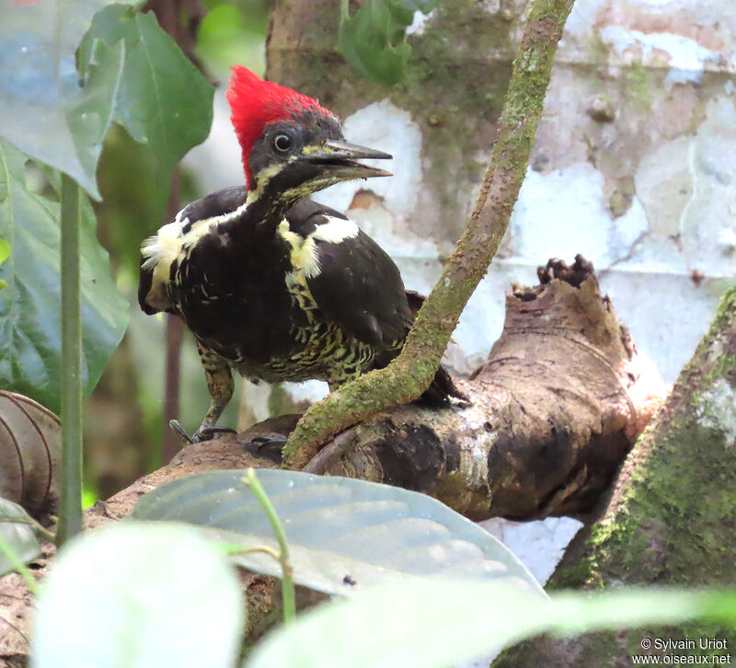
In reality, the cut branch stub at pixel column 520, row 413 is 9.0 centimetres wide.
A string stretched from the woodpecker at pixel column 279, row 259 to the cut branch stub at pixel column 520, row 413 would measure 14.1 centimetres.
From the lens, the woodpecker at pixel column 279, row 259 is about 62.2 centimetres away.
